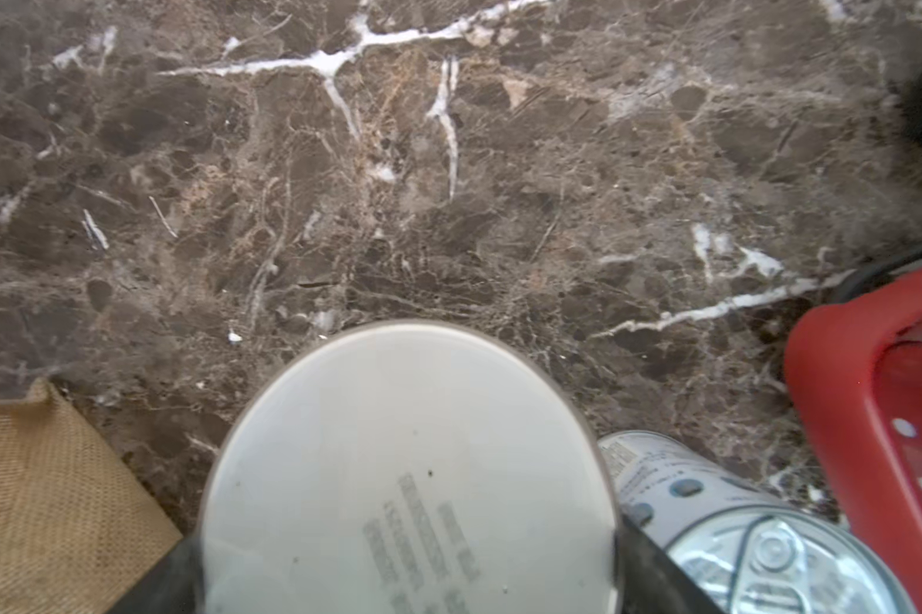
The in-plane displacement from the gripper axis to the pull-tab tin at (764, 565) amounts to 10.0 cm right and 2.5 cm down.
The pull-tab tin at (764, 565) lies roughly 10.4 cm from the fingertips.
